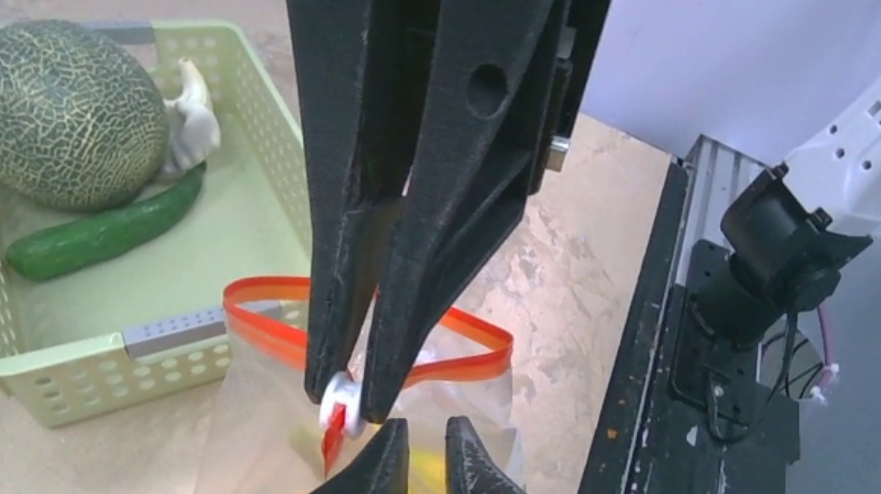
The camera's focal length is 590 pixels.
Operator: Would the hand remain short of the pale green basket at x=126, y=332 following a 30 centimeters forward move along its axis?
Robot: nope
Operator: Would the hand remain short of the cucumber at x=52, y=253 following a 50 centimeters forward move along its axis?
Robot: nope
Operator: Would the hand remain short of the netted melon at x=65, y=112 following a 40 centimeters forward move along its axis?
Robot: nope
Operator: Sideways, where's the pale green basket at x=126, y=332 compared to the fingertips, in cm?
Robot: left 15.9 centimeters
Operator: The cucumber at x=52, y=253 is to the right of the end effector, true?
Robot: nope
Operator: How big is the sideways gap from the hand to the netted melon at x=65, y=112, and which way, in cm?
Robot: left 22.3 centimeters
